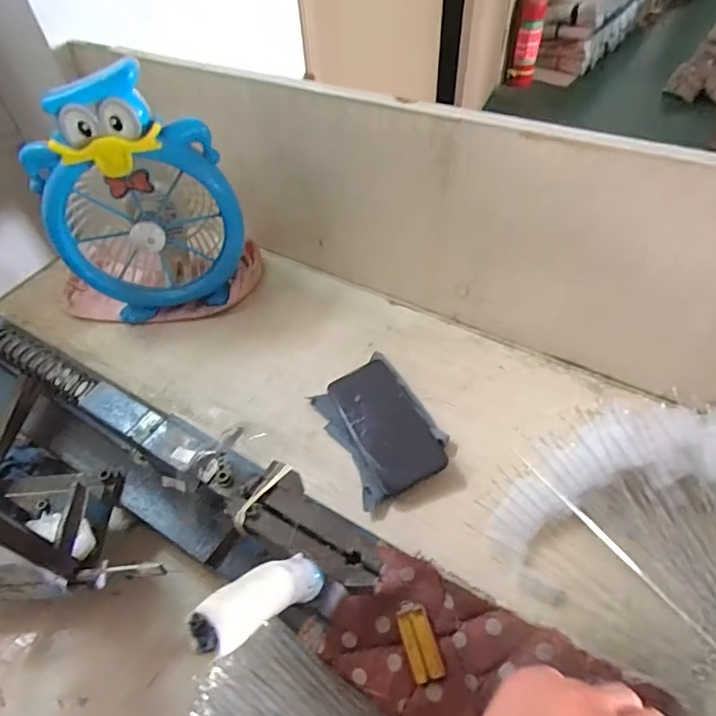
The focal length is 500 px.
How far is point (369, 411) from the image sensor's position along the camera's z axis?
0.573m

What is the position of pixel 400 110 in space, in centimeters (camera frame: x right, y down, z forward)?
(4.3, -25.2, 50.7)

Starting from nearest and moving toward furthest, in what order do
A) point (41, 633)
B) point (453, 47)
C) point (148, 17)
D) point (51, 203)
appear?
point (41, 633) < point (51, 203) < point (148, 17) < point (453, 47)

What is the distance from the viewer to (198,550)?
17.77 inches

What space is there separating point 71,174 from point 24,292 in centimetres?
27.2

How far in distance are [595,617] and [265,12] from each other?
4.890 ft

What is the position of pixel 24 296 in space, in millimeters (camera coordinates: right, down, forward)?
(-504, -92, 749)

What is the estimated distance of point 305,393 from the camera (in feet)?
1.982

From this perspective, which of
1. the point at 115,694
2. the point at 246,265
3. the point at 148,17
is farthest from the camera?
the point at 148,17

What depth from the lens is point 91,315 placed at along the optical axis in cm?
72.4

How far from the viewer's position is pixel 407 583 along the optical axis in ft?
1.343

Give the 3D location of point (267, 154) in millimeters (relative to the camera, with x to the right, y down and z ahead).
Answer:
(-118, -267, 651)

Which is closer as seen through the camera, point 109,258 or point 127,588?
point 127,588

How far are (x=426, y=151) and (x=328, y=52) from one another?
4.016 ft

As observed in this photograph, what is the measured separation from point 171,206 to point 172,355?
7.77 inches

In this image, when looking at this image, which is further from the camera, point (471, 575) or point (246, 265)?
point (246, 265)

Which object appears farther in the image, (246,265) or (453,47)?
(453,47)

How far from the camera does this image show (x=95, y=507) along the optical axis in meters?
0.458

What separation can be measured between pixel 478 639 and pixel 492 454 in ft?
0.670

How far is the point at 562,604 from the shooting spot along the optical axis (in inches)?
17.67

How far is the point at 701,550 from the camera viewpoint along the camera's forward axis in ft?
1.469

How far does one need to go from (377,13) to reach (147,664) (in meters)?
1.829

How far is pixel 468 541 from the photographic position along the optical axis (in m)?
0.478
